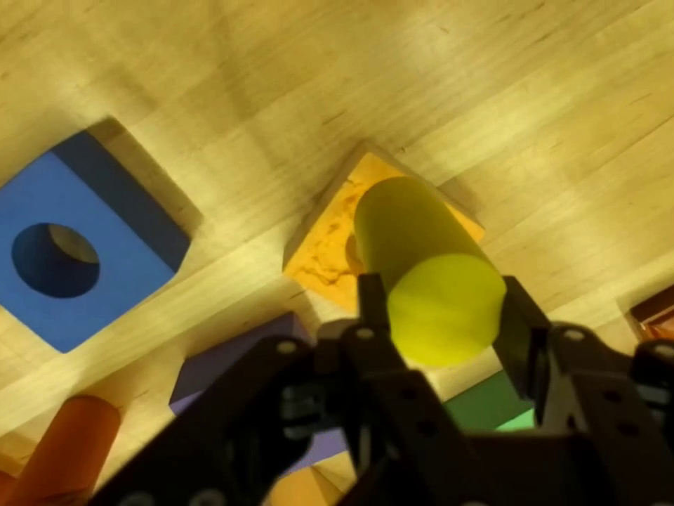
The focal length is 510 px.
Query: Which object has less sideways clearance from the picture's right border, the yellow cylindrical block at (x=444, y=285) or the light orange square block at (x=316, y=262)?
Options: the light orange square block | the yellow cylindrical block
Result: the yellow cylindrical block
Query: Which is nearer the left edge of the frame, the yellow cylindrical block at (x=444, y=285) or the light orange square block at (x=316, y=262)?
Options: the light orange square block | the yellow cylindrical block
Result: the light orange square block
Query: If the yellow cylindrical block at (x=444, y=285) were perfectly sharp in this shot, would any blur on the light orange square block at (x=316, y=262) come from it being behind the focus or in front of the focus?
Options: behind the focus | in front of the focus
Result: behind the focus
